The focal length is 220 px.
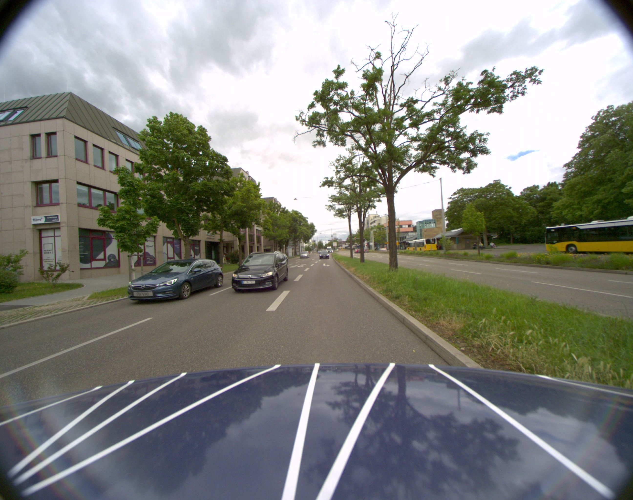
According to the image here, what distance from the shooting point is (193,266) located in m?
8.99

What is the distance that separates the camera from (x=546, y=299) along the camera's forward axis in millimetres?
6543

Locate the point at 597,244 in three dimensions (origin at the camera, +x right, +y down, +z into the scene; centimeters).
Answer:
(2473, -66, 1963)

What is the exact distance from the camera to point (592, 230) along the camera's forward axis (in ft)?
70.4

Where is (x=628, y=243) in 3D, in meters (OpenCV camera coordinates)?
(24.50, -0.72, 17.51)

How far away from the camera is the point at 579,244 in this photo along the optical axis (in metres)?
21.0

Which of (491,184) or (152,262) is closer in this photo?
(152,262)

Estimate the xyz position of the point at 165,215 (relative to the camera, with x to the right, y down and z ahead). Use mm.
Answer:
(-10769, -2631, 15684)

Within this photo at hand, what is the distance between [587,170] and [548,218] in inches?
1411

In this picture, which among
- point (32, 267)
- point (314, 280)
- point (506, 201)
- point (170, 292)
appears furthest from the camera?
point (506, 201)

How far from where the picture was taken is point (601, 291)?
296 inches

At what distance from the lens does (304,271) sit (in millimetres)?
18487

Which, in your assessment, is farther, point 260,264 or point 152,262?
point 152,262

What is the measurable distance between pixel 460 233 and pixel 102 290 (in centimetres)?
5674

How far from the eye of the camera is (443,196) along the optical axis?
30.8 metres

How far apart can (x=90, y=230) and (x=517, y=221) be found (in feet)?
278

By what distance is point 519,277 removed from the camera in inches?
436

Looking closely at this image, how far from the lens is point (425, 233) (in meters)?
65.7

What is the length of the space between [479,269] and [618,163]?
65.3 ft

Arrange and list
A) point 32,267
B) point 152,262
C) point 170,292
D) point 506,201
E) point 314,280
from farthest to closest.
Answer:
point 506,201
point 152,262
point 32,267
point 314,280
point 170,292

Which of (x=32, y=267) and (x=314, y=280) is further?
(x=32, y=267)

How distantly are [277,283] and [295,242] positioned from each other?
212 ft

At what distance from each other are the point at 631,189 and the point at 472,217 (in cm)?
1099
